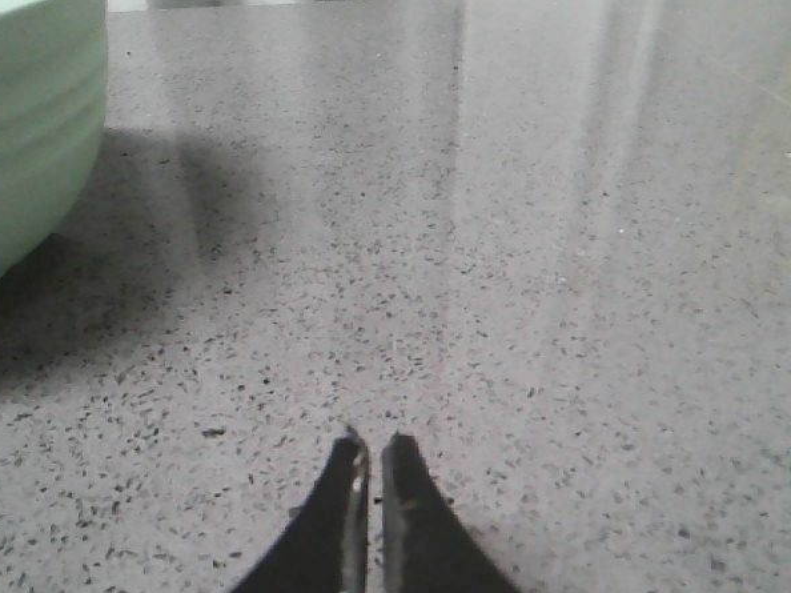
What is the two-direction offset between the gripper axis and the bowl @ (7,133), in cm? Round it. left by 9 centimeters; up by 5 centimeters
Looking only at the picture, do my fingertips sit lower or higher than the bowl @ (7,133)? lower
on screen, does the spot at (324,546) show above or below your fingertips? below
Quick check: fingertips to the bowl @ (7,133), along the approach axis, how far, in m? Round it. 0.08 meters
